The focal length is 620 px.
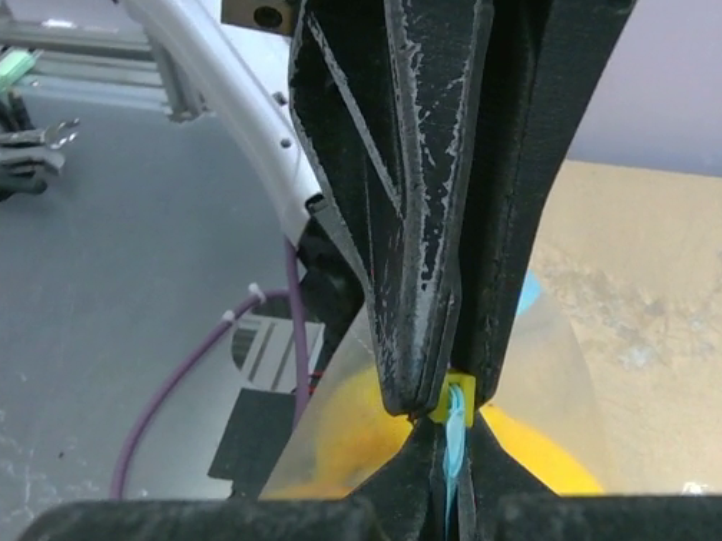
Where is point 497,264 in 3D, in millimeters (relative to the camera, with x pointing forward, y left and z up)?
(105, -24, 1)

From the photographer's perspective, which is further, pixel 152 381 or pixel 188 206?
pixel 188 206

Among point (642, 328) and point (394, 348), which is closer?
point (394, 348)

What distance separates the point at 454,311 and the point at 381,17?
5.9 centimetres

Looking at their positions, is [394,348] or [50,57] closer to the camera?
[394,348]

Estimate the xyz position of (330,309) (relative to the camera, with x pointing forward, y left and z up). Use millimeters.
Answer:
(367, 16, -23)

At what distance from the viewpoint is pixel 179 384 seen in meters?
0.45

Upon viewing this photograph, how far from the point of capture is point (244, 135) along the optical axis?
14.52 inches

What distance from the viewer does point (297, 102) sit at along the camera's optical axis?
14.3cm

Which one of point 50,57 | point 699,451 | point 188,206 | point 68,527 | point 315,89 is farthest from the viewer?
point 50,57

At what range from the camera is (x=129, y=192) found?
1.969 ft

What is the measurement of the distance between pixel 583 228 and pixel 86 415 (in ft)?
1.36

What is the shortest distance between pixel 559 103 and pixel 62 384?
0.45 meters

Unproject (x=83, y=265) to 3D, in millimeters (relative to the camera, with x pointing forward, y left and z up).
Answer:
(541, 220, 3)

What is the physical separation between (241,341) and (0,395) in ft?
0.53

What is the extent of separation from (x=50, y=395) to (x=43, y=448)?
4.1cm

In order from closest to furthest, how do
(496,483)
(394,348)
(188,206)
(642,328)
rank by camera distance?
(496,483) → (394,348) → (642,328) → (188,206)

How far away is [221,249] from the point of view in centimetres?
54.0

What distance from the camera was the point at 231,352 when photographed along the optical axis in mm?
468

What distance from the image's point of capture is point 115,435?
0.43m

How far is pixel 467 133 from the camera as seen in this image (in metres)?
0.10

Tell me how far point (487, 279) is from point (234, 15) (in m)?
0.08

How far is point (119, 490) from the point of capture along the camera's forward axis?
40.3 centimetres
